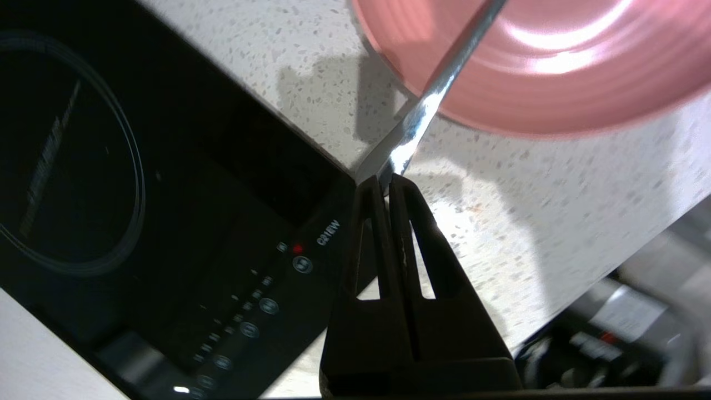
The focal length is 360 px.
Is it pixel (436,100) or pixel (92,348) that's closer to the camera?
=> Pixel (436,100) is nearer the lens.
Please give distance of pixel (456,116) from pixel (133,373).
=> Estimated: 35.8 centimeters.
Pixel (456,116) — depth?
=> 18.0 centimeters from the camera.
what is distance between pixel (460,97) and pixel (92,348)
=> Best guess: 39.4 centimeters.
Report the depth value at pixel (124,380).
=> That's 33.9 centimeters.
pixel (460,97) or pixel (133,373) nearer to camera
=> Pixel (460,97) is closer to the camera.
